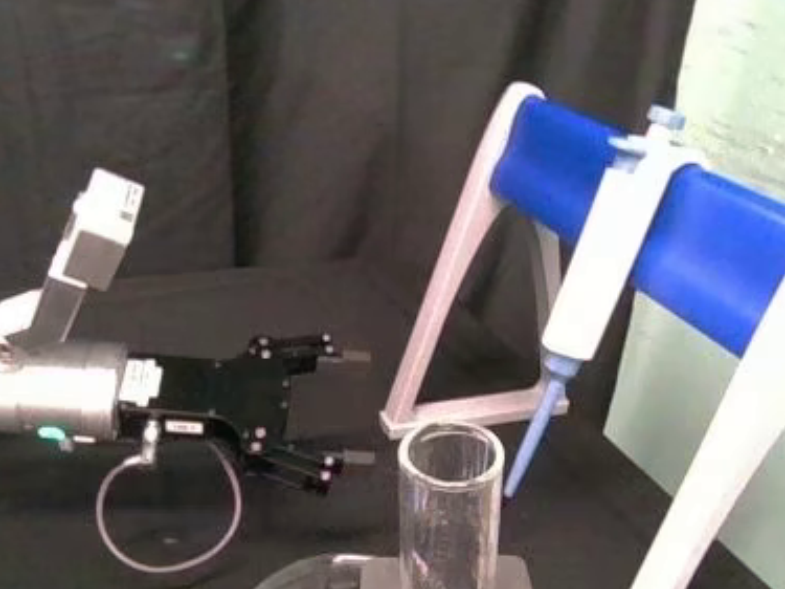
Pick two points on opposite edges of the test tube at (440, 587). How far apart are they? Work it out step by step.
Actual span: about 1.5 cm
Opposite edges: (402, 587), (492, 587)
Span in the image = 492 - 402 = 90 px
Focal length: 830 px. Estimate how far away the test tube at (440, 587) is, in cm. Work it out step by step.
Distance from the camera = focal length * actual span / span in the image = 830 * 1.5 / 90 = 13.8 cm
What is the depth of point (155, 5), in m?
0.77
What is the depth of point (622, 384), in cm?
111.4
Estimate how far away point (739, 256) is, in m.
0.39
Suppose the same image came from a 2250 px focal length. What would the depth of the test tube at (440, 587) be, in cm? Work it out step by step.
Distance from the camera = focal length * actual span / span in the image = 2250 * 1.5 / 90 = 37.5 cm
